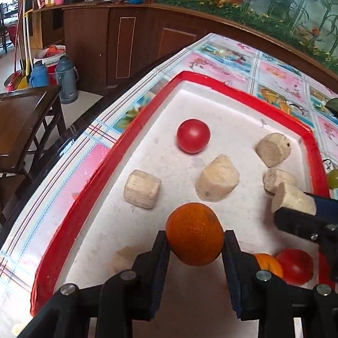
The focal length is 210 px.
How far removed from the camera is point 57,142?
0.169m

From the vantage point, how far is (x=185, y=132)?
0.589 ft

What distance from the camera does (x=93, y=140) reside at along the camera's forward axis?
0.585 feet

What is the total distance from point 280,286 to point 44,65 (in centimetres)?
165.2

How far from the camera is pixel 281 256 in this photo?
0.405 feet

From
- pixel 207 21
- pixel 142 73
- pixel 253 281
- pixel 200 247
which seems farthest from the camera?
pixel 207 21

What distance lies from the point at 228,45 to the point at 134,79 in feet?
1.153

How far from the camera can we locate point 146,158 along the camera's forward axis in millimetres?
185

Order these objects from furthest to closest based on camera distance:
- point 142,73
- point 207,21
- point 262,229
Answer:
point 207,21, point 142,73, point 262,229

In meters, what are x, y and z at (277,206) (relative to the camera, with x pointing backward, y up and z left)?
(-0.138, -0.028, -0.083)

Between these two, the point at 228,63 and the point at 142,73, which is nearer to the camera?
the point at 142,73

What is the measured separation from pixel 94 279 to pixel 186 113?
0.194m

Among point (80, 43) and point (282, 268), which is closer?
point (282, 268)

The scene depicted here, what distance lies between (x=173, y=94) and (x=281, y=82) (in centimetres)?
30.2

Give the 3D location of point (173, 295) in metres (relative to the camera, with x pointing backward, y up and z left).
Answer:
(-0.117, -0.083, -0.001)

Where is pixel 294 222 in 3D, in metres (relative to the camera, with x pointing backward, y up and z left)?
(-0.120, -0.037, -0.087)

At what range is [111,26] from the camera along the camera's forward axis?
1.029 meters

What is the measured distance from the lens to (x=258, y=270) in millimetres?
74

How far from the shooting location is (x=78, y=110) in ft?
4.266

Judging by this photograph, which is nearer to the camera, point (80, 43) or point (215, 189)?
point (215, 189)

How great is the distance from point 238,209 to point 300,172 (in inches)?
4.48

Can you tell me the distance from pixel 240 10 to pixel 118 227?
1.311 metres

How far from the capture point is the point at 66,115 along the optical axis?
1.257 metres
